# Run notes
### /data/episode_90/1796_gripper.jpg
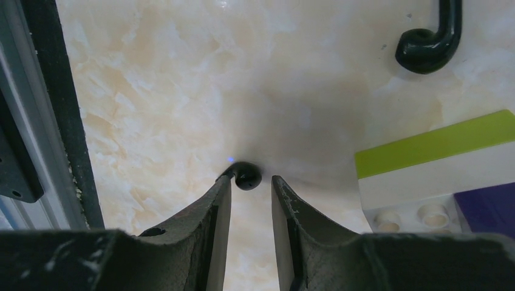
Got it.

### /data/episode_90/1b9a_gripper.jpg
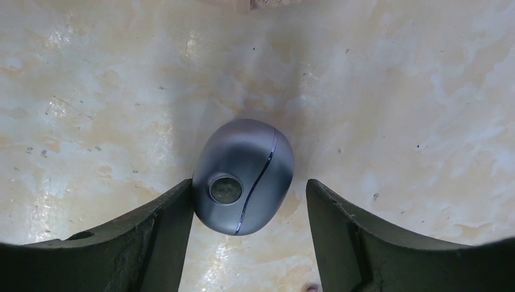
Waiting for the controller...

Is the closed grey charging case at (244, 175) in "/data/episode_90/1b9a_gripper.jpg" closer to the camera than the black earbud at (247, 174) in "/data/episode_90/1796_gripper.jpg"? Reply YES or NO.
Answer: YES
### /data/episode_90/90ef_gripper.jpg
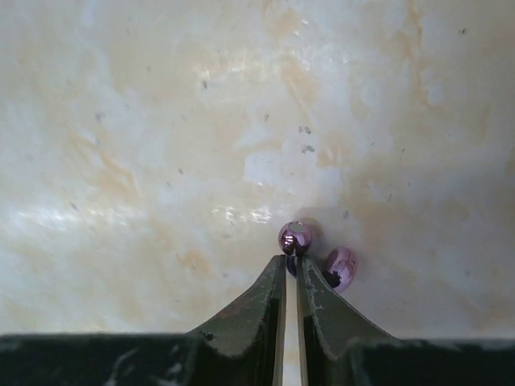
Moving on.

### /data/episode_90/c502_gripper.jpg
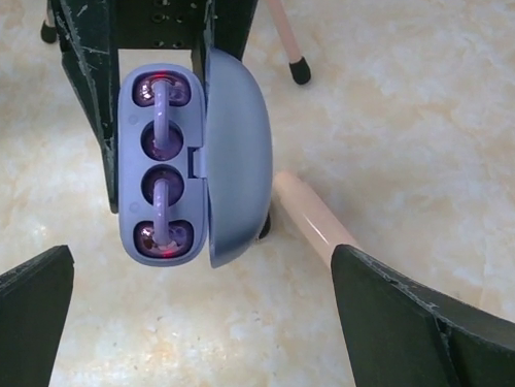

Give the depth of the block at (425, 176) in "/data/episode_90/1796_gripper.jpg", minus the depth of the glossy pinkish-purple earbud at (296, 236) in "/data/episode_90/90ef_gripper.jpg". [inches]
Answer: -1.7in
